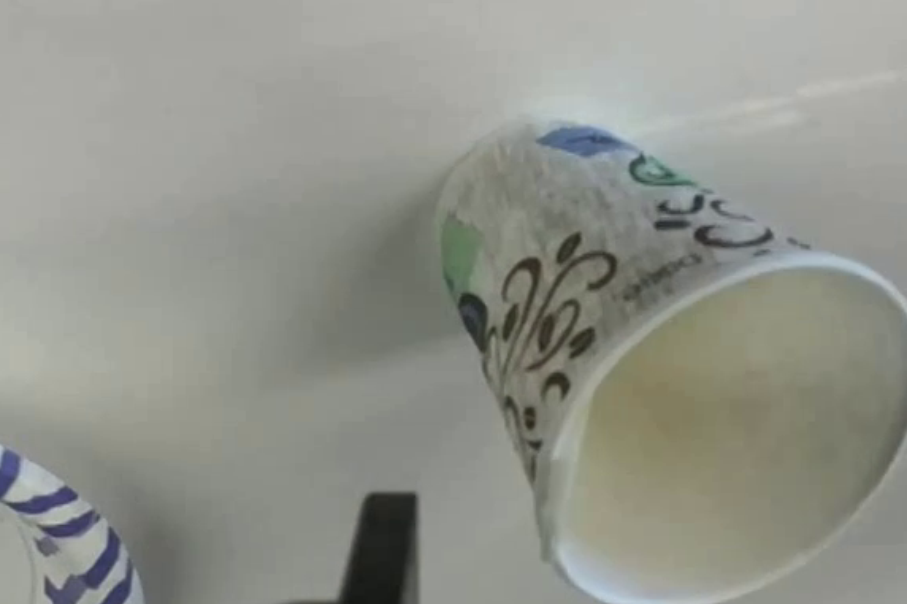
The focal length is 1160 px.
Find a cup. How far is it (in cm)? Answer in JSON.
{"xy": [609, 292], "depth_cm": 22.7}
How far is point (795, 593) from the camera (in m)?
0.471
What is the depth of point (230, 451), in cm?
33.6
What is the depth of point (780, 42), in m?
0.317
